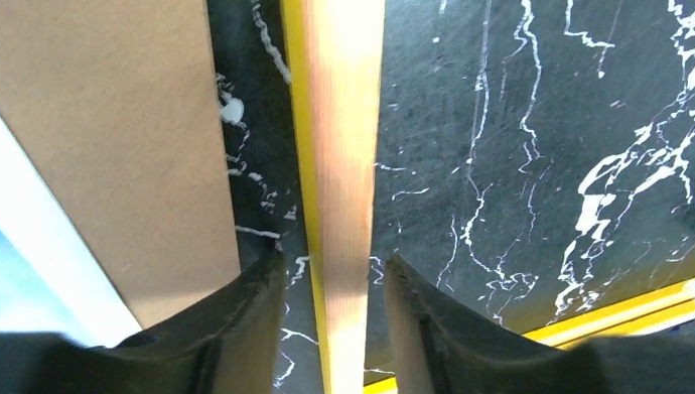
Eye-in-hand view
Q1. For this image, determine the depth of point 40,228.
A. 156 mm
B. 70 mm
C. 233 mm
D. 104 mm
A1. D. 104 mm

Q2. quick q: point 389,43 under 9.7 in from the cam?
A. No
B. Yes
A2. B. Yes

